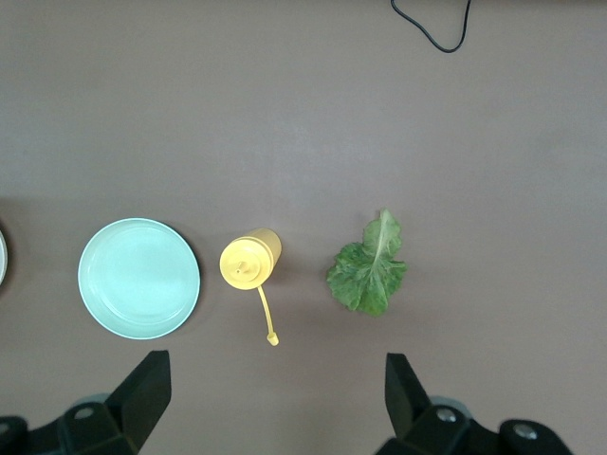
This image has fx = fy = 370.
Query: Estimate how far the yellow bottle seen at column 250, row 260 lies from the surface at column 472, row 328 in the physical scene.
A. 0.595 metres
B. 0.402 metres
Result: B
Query: Tell me the distance from the viewpoint to the yellow bottle seen at column 250, row 260.
A. 0.258 metres
B. 0.436 metres
Result: B
Query: depth of the lettuce leaf seen at column 368, row 269
A. 0.822 metres
B. 0.581 metres
Result: B
Query: Give the depth of the surface at column 181, row 359 relative to the camera.
A. 0.620 metres
B. 0.333 metres
Result: A
Query: Give me the depth of the surface at column 472, row 328.
A. 0.604 metres
B. 0.350 metres
Result: A
Query: The surface at column 350, row 220: less than 1.5 metres from camera?
A. No
B. Yes
Result: B
Query: Can you tell how far the surface at column 134, row 48 is from the camera?
A. 0.889 metres
B. 0.587 metres
Result: B
Query: Range to the surface at column 292, row 173?
A. 1.133 metres
B. 0.595 metres
Result: B
